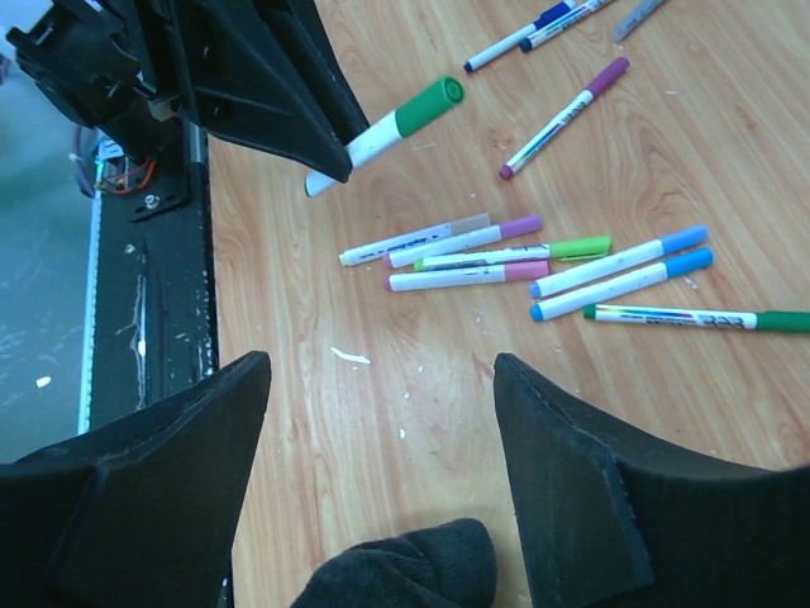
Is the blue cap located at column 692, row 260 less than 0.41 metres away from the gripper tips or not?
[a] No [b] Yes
b
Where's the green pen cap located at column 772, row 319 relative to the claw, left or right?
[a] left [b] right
b
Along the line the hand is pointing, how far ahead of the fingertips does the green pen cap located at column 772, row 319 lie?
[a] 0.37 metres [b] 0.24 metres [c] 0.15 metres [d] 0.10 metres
d
